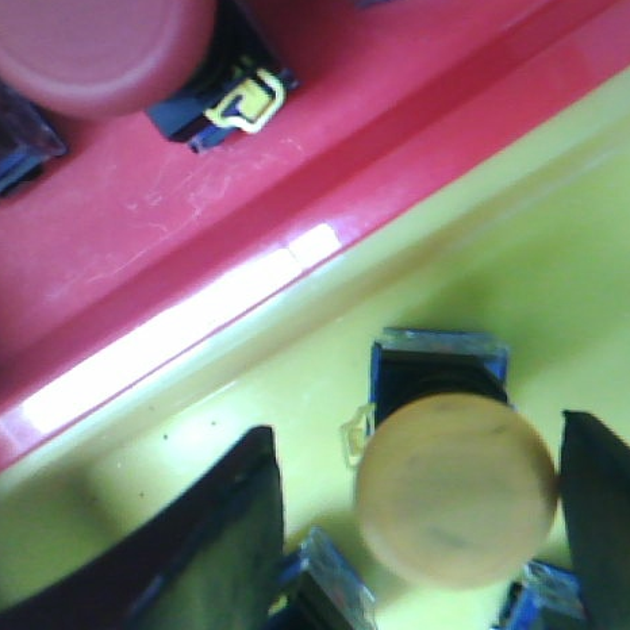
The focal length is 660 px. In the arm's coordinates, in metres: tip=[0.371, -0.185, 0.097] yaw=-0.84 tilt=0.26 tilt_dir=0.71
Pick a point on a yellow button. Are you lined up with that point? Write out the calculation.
Yellow button: at (456, 490)
Where the gripper would land: (431, 461)
Offset right in the image ≈ 0.005 m
Offset up in the image ≈ -0.005 m
Image right, in the arm's axes = (cos(yaw), sin(yaw)) = (cos(-0.84), sin(-0.84)) = (0.667, -0.745)
Image up, in the arm's axes = (-sin(yaw), cos(yaw)) = (0.745, 0.667)
Move = offset right · image right + offset up · image up = 0.005 · (0.667, -0.745) + (-0.005) · (0.745, 0.667) = (0.000, -0.007) m
Goal = tip + move = (0.371, -0.185) + (0.000, -0.007) = (0.371, -0.192) m
Distance to move = √(0.000² + (-0.007)²) = 0.007 m
Lined up (within 0.02 m)? 0.007 < 0.02, so yes
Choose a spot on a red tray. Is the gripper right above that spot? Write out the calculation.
Red tray: at (257, 223)
Where the gripper would land: (431, 461)
Offset right in the image ≈ -0.042 m
Offset up in the image ≈ 0.044 m
Image right, in the arm's axes = (cos(yaw), sin(yaw)) = (cos(-0.84), sin(-0.84)) = (0.667, -0.745)
Image up, in the arm's axes = (-sin(yaw), cos(yaw)) = (0.745, 0.667)
Move = offset right · image right + offset up · image up = -0.042 · (0.667, -0.745) + 0.044 · (0.745, 0.667) = (0.005, 0.061) m
Goal = tip + move = (0.371, -0.185) + (0.005, 0.061) = (0.376, -0.124) m
Distance to move = √(0.005² + 0.061²) = 0.061 m
Lined up (within 0.02 m)? 0.061 ≥ 0.02, so no
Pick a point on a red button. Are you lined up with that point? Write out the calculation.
Red button: at (96, 35)
Where the gripper would land: (431, 461)
Offset right in the image ≈ -0.051 m
Offset up in the image ≈ 0.074 m
Image right, in the arm's axes = (cos(yaw), sin(yaw)) = (cos(-0.84), sin(-0.84)) = (0.667, -0.745)
Image up, in the arm's axes = (-sin(yaw), cos(yaw)) = (0.745, 0.667)
Move = offset right · image right + offset up · image up = -0.051 · (0.667, -0.745) + 0.074 · (0.745, 0.667) = (0.021, 0.087) m
Goal = tip + move = (0.371, -0.185) + (0.021, 0.087) = (0.392, -0.098) m
Distance to move = √(0.021² + 0.087²) = 0.089 m
Lined up (within 0.02 m)? 0.089 ≥ 0.02, so no
